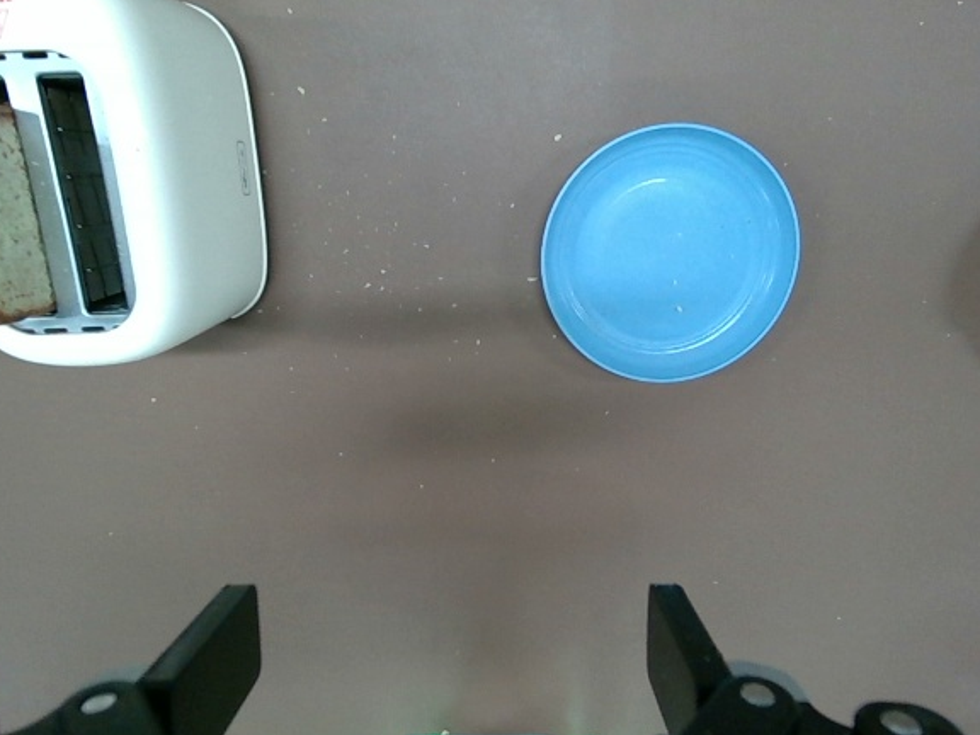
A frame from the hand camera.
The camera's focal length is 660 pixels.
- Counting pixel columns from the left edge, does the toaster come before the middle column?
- Yes.
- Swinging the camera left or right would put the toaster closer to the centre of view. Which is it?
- Left.
